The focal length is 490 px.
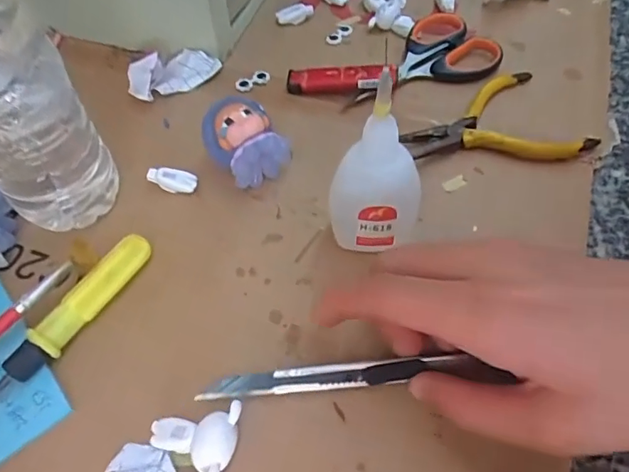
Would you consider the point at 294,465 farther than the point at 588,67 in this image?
No

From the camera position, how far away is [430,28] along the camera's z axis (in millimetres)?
375

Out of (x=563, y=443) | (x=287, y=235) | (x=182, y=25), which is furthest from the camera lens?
(x=182, y=25)

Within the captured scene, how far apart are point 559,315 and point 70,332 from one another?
21.3 cm

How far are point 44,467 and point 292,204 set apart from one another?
0.583 feet

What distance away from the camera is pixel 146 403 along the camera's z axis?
22.6 centimetres

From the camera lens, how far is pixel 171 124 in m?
0.33

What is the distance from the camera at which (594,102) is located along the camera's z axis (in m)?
0.35

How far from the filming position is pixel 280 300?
0.833 feet

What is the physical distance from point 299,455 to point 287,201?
0.464 feet

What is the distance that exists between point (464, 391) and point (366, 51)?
269mm

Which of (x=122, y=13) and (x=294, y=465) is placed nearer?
(x=294, y=465)

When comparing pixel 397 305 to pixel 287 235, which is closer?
pixel 397 305

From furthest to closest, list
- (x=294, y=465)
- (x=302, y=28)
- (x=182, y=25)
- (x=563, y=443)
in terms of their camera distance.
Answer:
(x=302, y=28) > (x=182, y=25) > (x=294, y=465) > (x=563, y=443)

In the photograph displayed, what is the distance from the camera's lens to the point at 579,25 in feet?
1.26

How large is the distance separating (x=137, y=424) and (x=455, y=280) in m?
0.15

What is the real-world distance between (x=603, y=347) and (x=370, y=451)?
0.10m

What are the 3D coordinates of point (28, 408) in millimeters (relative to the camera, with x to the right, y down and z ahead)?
(-131, 79, 222)

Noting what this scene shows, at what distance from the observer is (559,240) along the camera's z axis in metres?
0.28

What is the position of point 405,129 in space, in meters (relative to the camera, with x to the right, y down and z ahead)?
(0.060, -0.070, 0.326)

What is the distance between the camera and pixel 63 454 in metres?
0.21

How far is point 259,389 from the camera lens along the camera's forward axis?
0.22 metres

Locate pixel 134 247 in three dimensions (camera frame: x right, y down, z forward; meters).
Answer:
(-0.095, 0.006, 0.256)
